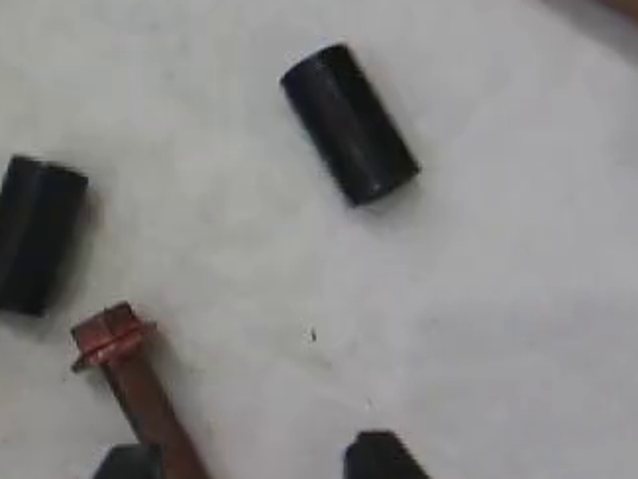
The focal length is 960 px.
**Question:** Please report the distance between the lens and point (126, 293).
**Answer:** 0.209 m

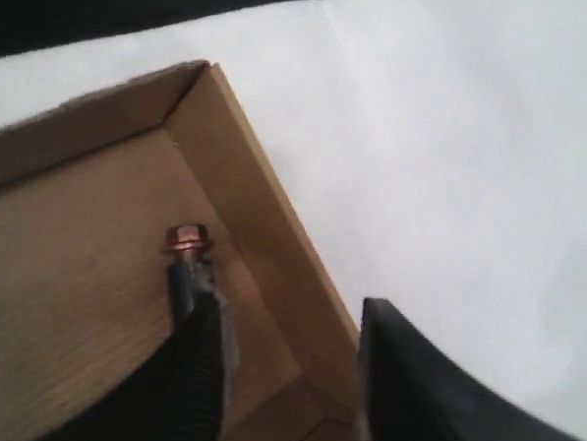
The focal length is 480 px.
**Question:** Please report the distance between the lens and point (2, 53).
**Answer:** 0.205 m

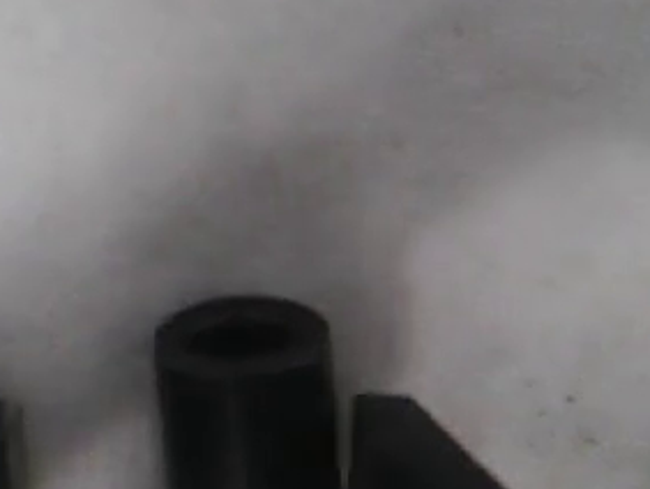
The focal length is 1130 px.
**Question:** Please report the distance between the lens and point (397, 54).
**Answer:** 0.124 m

